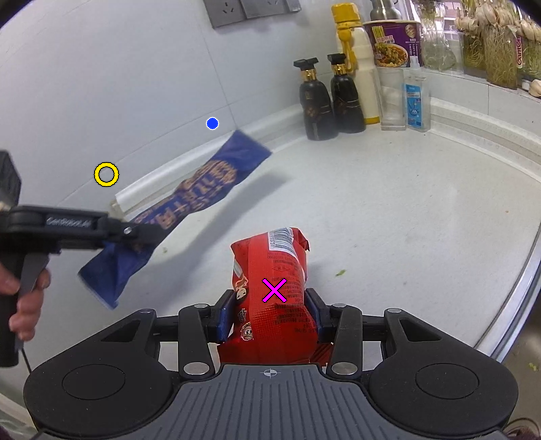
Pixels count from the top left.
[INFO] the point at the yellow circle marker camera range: 35.3 centimetres.
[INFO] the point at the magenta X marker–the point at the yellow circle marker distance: 39.2 centimetres.
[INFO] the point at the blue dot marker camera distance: 39.5 centimetres.
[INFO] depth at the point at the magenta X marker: 10.4 centimetres.
